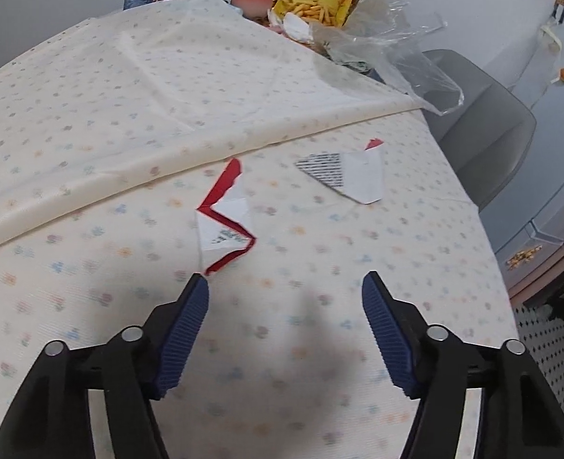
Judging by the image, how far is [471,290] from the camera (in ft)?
0.743

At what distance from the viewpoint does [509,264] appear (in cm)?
91.3

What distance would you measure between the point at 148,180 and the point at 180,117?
90 mm

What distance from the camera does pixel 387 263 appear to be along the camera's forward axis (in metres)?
0.214

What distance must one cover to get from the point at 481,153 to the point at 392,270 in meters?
0.592

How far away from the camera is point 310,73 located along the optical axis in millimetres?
410

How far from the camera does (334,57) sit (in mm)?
391

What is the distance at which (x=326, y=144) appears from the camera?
0.290 m

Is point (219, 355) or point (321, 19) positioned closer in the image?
point (219, 355)

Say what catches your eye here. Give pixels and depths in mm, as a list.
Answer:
- red-edged torn wrapper (225, 227): 182 mm
- tablecloth (106, 101): 223 mm

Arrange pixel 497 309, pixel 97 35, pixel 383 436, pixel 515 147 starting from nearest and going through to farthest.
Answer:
pixel 383 436 < pixel 497 309 < pixel 97 35 < pixel 515 147

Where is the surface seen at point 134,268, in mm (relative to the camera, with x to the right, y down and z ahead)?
(-84, 24, 149)

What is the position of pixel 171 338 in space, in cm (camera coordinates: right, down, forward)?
(-3.3, 3.3, 7.7)

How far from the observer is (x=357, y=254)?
211mm

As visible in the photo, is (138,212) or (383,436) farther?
(138,212)

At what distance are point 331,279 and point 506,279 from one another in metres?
1.309

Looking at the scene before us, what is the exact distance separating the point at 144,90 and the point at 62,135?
105 millimetres

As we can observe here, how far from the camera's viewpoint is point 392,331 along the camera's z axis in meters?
0.082
